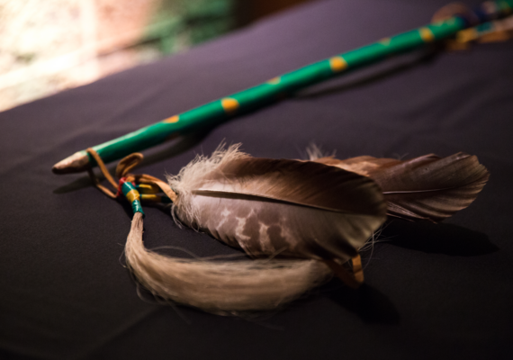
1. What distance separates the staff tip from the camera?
Approx. 36.1 centimeters.
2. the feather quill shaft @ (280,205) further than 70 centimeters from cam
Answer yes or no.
No.
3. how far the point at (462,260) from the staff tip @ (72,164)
Approx. 25.0 centimeters.
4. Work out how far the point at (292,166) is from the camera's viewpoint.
Approx. 29.9 centimeters.
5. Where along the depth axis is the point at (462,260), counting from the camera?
Approx. 30.1 centimeters.
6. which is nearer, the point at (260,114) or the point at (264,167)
The point at (264,167).
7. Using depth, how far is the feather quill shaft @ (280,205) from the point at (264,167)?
Approx. 2.7 centimeters.
